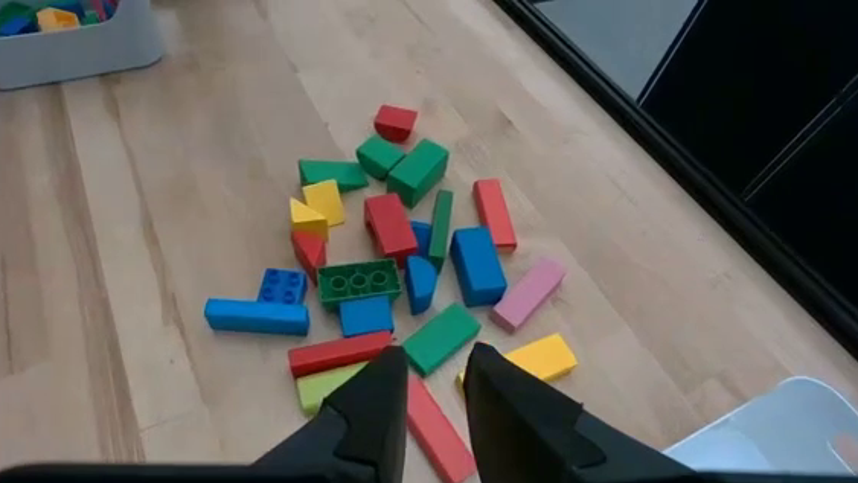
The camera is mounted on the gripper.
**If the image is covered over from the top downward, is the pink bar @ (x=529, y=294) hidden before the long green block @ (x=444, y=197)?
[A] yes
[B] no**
B

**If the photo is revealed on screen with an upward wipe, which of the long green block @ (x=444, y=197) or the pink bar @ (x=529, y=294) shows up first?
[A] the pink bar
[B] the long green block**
A

